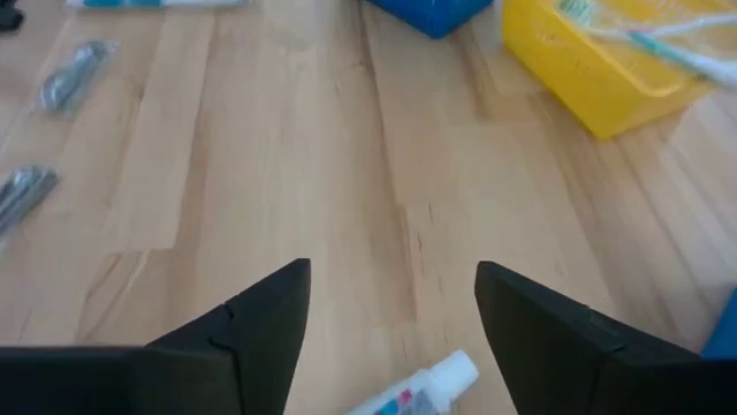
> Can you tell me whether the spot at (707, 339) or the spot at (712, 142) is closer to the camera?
It's the spot at (707, 339).
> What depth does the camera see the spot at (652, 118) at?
It's 25.8 centimeters away.
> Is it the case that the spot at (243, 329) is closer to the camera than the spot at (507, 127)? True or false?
true
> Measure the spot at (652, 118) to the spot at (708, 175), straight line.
5.2 centimeters or so.
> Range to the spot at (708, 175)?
24.8 centimeters from the camera.
